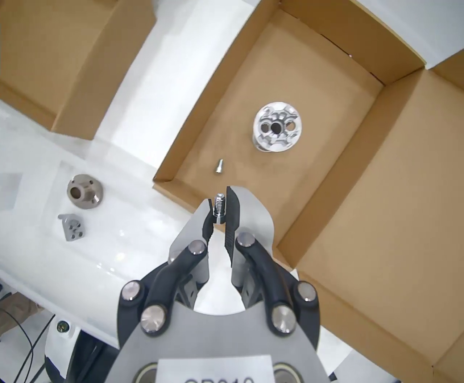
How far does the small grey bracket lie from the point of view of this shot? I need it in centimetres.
27.5
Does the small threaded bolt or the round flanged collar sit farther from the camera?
round flanged collar
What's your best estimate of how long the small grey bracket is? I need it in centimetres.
4.6
